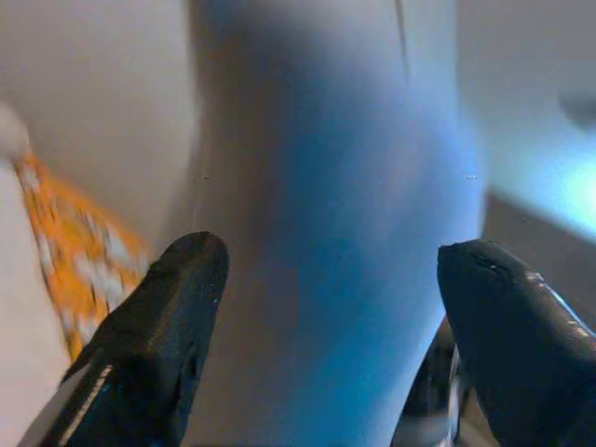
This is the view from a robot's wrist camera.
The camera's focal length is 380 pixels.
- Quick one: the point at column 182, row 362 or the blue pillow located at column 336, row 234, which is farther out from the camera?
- The blue pillow located at column 336, row 234.
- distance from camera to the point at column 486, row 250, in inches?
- 3.4 inches.
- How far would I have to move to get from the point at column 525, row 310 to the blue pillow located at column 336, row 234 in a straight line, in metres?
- 0.045 metres.
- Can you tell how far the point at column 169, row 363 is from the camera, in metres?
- 0.062 metres.
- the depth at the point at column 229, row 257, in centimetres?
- 10.0 centimetres.
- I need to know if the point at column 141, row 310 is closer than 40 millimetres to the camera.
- Nope.
